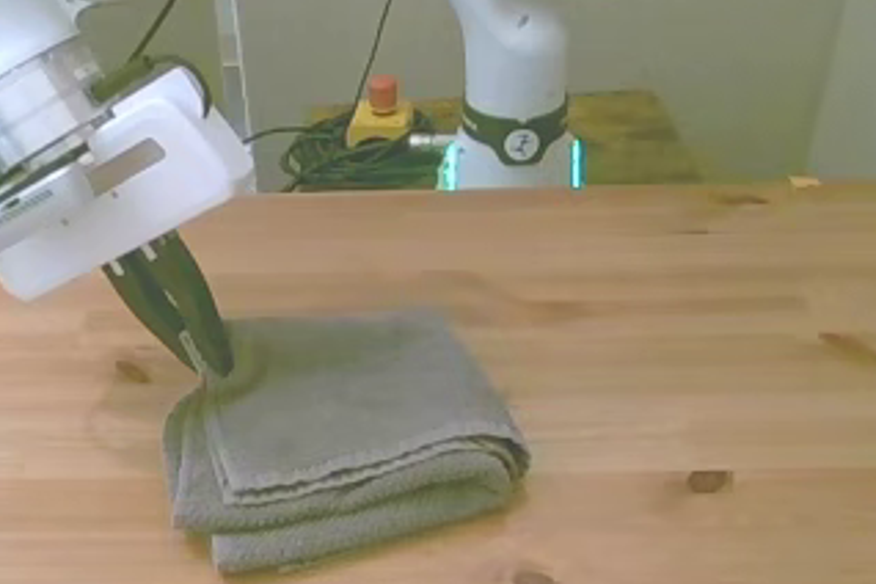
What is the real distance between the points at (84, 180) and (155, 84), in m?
0.081
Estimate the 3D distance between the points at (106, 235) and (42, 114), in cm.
8.6
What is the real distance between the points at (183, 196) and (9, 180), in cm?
11.7
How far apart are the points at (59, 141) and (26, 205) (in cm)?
6.4
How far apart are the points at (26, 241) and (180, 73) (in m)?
0.164
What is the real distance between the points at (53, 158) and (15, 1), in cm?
9.2
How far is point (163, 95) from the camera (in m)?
0.615
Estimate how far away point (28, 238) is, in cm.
69.1
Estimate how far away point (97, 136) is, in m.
0.636
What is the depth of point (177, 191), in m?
0.635
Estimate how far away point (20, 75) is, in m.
0.616
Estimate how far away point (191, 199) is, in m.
0.635
